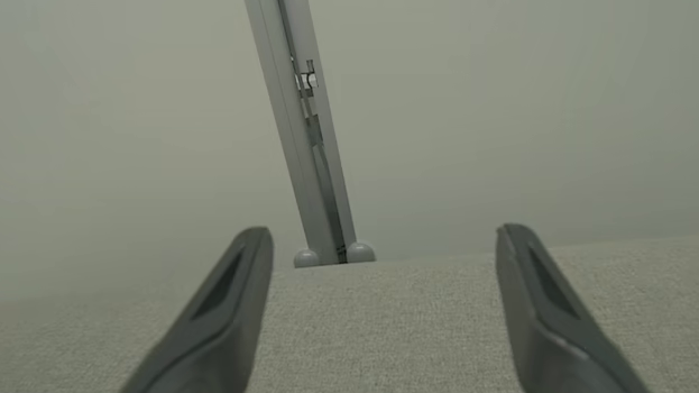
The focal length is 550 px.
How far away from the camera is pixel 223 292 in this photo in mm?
92

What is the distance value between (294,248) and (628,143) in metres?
0.450

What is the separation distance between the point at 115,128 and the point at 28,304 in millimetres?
305

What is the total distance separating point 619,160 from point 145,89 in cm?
59.7

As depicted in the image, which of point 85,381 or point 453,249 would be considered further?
point 453,249

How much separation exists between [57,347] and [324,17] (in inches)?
17.37

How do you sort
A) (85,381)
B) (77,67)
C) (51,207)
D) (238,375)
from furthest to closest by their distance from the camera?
(51,207) > (77,67) > (85,381) > (238,375)

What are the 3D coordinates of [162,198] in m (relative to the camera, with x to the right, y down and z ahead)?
(-0.261, 0.002, 0.786)

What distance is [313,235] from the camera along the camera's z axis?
30.48 inches

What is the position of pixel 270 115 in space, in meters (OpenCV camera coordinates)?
(-0.100, -0.104, 0.708)

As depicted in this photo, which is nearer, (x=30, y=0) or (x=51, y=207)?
(x=30, y=0)

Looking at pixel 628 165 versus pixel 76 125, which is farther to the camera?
pixel 76 125

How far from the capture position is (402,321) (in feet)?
1.193

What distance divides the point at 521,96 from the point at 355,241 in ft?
0.972

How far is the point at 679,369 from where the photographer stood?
0.277 metres

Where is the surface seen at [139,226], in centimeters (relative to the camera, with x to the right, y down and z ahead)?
(-30.1, 4.2, 81.2)

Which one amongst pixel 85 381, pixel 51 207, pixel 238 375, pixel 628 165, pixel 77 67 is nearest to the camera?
pixel 238 375

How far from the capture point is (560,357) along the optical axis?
7.6 cm

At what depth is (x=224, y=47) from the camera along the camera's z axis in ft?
2.240

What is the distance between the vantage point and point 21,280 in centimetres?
89.6

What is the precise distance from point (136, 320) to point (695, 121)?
2.001 ft

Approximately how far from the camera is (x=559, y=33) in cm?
60.3

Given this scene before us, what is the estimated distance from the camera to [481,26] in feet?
2.030
